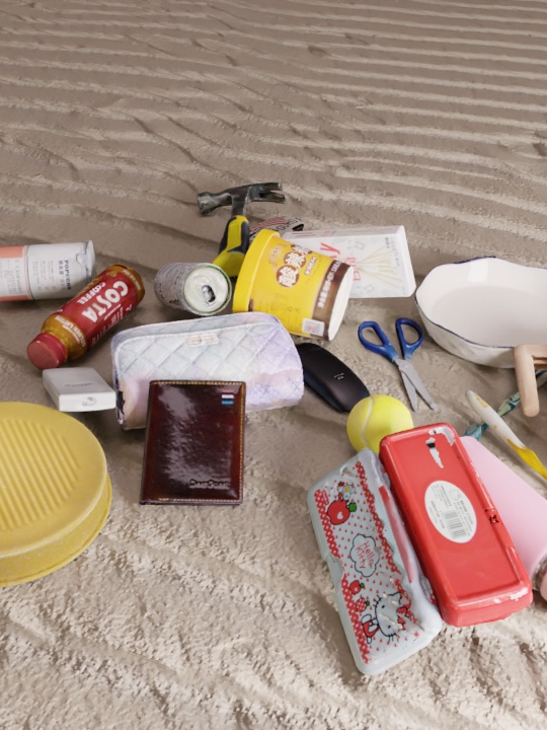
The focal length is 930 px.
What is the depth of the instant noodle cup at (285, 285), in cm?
108.6
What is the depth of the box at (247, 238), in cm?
123.8
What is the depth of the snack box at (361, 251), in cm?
112.6
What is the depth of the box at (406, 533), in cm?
77.6
